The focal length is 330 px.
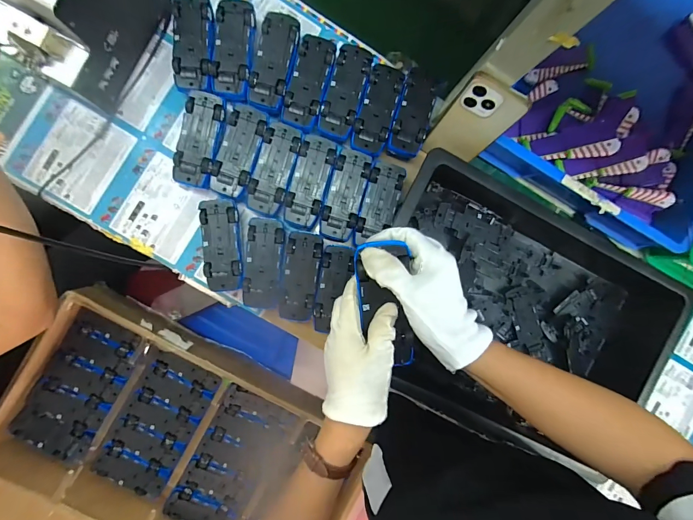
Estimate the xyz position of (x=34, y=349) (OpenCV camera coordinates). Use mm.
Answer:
(-512, 148, 545)

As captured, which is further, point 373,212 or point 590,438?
point 373,212

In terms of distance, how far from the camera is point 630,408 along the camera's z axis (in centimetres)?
28.5

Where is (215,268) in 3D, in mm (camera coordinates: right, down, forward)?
(-186, 12, 472)

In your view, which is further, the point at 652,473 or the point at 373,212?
the point at 373,212

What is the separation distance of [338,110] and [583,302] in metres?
0.496

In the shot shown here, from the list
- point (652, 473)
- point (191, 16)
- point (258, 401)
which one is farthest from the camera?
point (258, 401)

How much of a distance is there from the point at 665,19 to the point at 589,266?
437 millimetres

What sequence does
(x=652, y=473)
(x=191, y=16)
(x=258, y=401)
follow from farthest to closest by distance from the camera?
(x=258, y=401), (x=191, y=16), (x=652, y=473)

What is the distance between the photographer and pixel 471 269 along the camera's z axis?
1.725ft

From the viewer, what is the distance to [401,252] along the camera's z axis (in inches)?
11.96

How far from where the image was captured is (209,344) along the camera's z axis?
2.093 feet

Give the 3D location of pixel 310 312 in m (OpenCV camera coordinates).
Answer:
(-0.052, 0.077, 0.486)

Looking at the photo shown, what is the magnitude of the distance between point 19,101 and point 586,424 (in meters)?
0.812

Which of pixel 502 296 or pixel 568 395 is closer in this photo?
pixel 568 395

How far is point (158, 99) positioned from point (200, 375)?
46.5 cm

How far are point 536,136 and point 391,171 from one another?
0.796 feet

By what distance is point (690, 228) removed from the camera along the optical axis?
491 millimetres

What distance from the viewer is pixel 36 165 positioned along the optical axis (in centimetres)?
48.9

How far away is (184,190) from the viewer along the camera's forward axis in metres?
0.502

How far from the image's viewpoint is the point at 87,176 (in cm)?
49.1

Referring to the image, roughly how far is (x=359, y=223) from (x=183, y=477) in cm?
56.0

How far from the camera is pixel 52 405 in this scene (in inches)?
22.99
